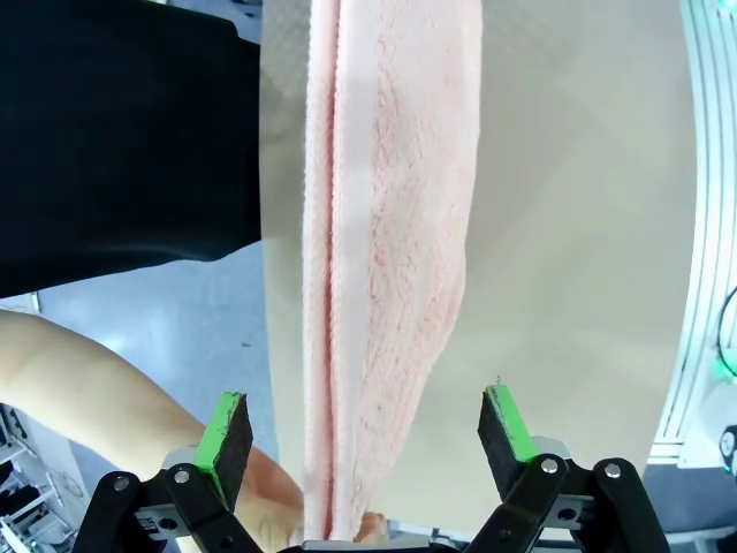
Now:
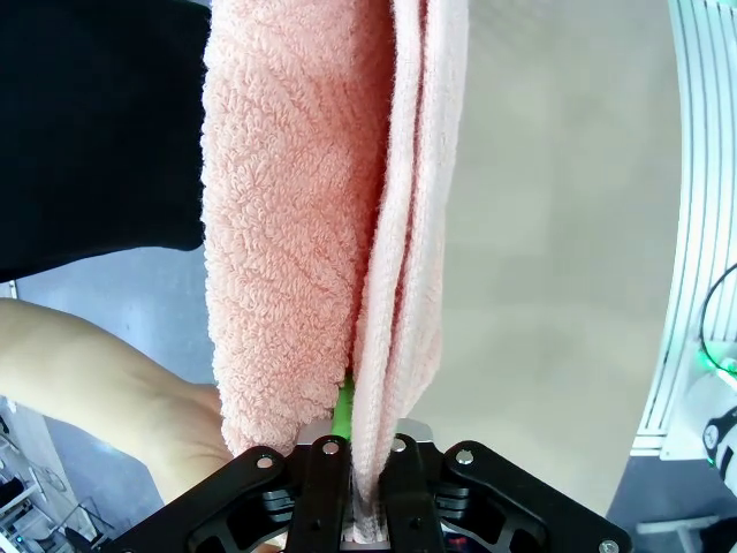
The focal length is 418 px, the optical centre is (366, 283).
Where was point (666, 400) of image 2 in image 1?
[683, 408]
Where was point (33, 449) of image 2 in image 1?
[52, 455]
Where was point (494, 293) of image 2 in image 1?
[515, 302]
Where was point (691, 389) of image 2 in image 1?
[708, 397]
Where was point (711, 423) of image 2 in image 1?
[727, 430]
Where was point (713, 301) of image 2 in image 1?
[730, 308]
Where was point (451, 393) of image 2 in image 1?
[473, 401]
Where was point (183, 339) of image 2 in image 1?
[205, 348]
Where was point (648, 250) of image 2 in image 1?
[665, 259]
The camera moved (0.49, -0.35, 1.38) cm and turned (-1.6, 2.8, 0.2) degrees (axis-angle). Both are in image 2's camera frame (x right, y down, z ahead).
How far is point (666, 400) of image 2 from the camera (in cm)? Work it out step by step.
In image 1: (683, 408)
Lens distortion: too large to triangulate
Depth ≈ 59.1 cm
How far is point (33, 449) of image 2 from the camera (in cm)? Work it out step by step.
In image 1: (52, 455)
Lens distortion: too large to triangulate
Depth ≈ 277.6 cm
